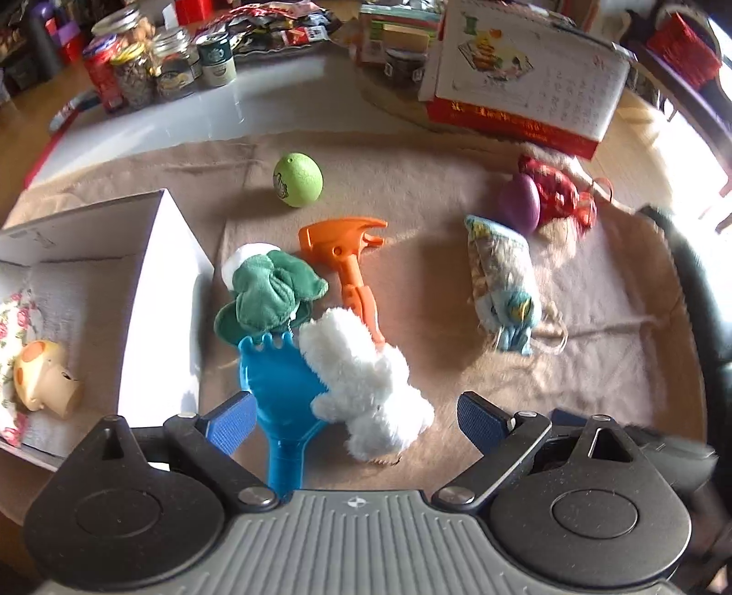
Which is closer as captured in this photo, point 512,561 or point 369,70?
point 512,561

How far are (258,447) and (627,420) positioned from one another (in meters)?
0.34

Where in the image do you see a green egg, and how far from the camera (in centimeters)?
(298, 180), 28.8 centimeters

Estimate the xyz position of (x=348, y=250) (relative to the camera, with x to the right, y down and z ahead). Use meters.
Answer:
(-0.012, -0.064, 0.285)

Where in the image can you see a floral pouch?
(12, 316)

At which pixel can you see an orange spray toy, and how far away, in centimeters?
(352, 261), 28.3 centimeters

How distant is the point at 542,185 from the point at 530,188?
0.109 ft

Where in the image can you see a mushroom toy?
(44, 380)

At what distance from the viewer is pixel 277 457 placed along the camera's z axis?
0.797 feet

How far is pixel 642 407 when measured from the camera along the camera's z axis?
24.4 cm

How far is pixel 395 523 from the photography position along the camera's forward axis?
5.5 centimetres

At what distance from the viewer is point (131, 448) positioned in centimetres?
6.8

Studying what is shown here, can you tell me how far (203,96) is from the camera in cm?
40.7

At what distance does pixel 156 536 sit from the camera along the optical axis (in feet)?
0.14

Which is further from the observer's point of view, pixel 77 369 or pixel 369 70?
pixel 369 70

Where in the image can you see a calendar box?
(522, 78)

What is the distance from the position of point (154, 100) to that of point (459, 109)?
494mm

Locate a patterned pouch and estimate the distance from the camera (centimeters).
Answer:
(501, 284), 26.9 centimeters

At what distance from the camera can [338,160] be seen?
0.34 m

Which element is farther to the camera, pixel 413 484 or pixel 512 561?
pixel 413 484

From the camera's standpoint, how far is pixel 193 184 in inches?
13.49

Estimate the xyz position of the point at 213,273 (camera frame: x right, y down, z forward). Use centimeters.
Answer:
(-14.6, -5.2, 30.7)

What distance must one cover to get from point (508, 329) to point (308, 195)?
0.22 meters
